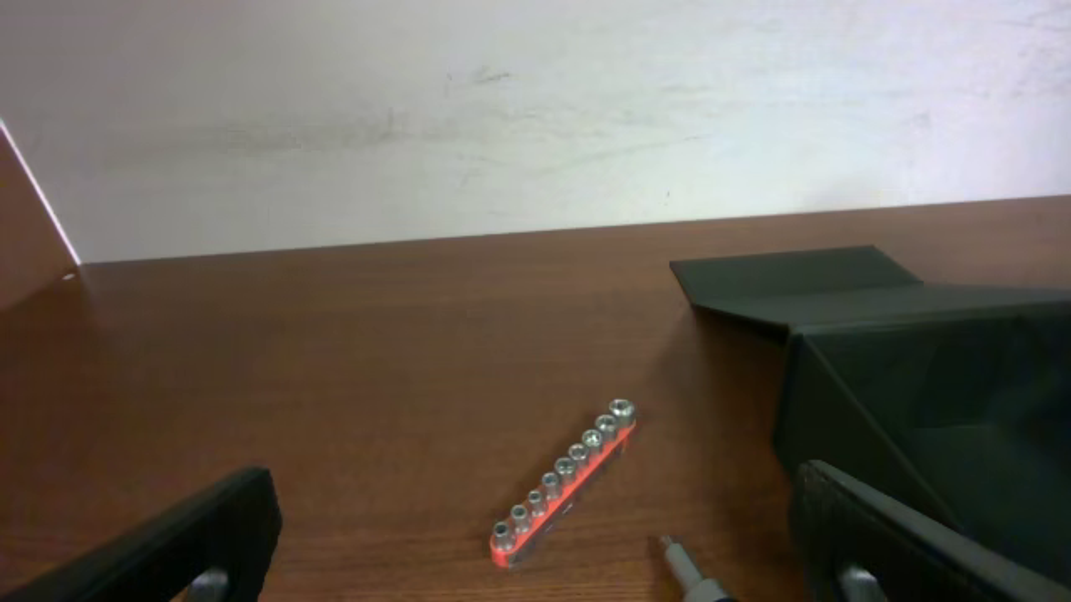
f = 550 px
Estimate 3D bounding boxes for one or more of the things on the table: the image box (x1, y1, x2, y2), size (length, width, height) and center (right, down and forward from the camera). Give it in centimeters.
red socket set: [490, 400, 636, 569]; [11.8, 2.0, 2.2]; [1.8, 10.1, 30.1] cm

